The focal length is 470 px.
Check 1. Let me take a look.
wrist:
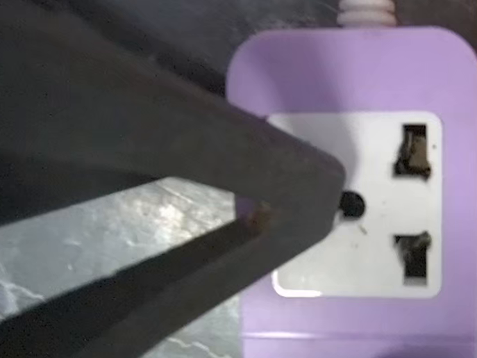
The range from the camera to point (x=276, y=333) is 96 mm.
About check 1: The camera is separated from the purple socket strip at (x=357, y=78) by 85 mm.
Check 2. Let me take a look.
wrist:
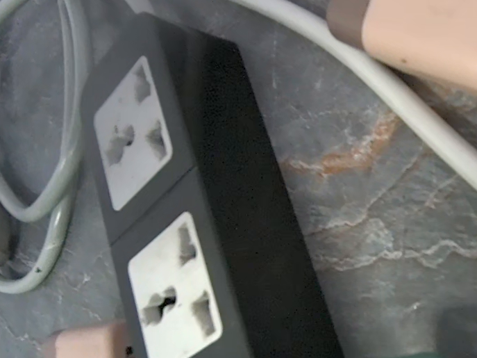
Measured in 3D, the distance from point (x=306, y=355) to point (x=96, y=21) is 190 mm.
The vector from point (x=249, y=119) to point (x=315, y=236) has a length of 42 mm.
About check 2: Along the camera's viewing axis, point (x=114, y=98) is 175 mm out.
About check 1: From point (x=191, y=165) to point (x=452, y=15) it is 75 mm.
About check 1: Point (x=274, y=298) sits 96 mm from the camera.
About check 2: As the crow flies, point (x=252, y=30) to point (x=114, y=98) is 49 mm.
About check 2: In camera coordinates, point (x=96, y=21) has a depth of 259 mm.
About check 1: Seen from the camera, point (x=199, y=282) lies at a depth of 79 mm.
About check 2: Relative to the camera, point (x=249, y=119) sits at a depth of 161 mm.
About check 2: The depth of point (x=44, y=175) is 292 mm.
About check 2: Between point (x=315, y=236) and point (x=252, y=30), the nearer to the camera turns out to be point (x=315, y=236).
